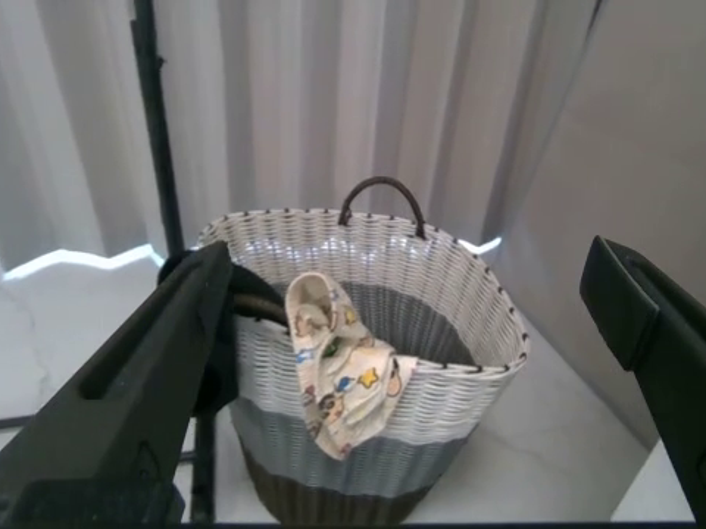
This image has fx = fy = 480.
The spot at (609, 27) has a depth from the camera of 45.3 in.
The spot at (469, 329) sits 29.7 in from the camera.
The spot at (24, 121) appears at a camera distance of 47.3 in.
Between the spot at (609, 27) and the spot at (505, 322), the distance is 37.1 in.
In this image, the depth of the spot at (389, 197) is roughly 58.6 in.
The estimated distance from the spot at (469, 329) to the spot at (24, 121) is 47.1 in.
